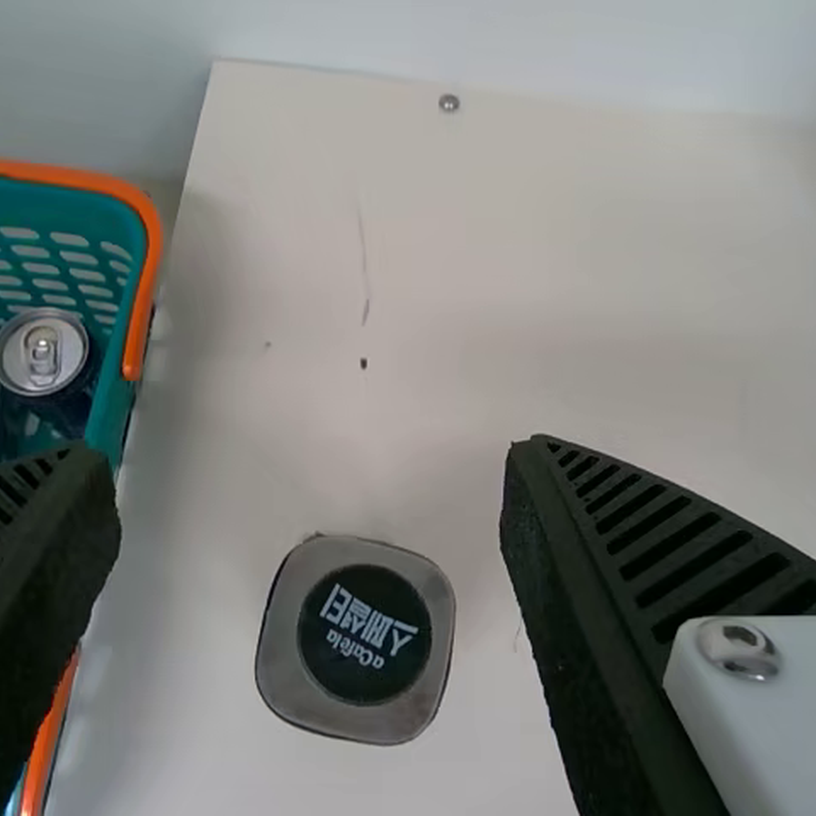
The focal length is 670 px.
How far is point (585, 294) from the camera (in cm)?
42.3
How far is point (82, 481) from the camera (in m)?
0.106
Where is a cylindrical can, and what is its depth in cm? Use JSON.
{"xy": [41, 352], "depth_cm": 37.6}
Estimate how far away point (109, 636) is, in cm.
33.8
